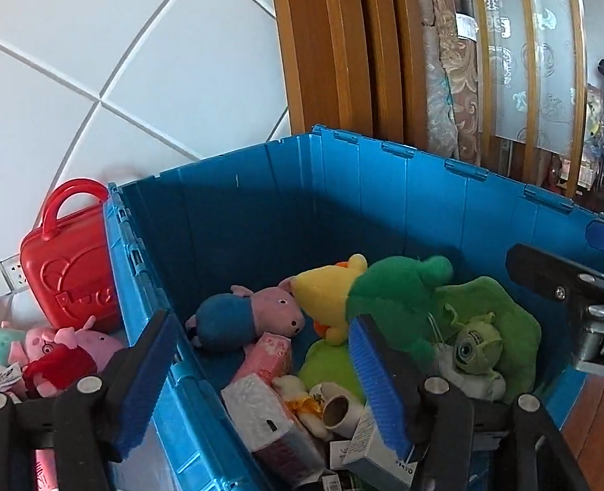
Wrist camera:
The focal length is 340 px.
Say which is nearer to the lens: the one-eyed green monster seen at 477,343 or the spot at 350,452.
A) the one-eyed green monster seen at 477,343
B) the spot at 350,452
B
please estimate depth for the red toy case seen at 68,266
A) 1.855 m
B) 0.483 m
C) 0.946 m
B
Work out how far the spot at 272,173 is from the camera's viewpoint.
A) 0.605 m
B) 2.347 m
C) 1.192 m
A
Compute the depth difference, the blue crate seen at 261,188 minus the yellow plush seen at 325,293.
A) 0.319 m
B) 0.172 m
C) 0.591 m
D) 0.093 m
B
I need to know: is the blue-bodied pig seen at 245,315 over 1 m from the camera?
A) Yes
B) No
B
